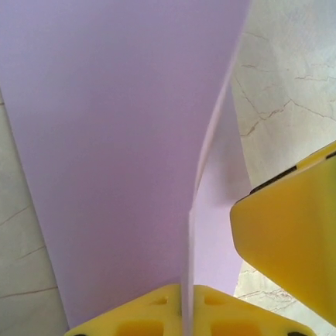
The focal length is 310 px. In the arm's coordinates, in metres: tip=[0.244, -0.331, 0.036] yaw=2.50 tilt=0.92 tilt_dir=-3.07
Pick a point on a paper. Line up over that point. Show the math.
Paper: pixel (119, 146)
Spot straight below the gripper: (186, 302)
Offset right in the image ≈ -0.013 m
Offset up in the image ≈ 0.049 m
Image right, in the arm's axes = (cos(yaw), sin(yaw)) = (cos(2.50), sin(2.50)) = (-0.801, 0.598)
Image up, in the arm's axes = (-sin(yaw), cos(yaw)) = (-0.598, -0.801)
Move = offset right × image right + offset up × image up = -0.013 × (-0.801, 0.598) + 0.049 × (-0.598, -0.801) = (-0.019, -0.047) m
New position = tip + move = (0.244, -0.331) + (-0.019, -0.047) = (0.225, -0.378) m
Length of the move = √((-0.019)² + (-0.047)²) = 0.051 m
Lined up to begin with (within 0.02 m)? 0.051 ≥ 0.02, so no
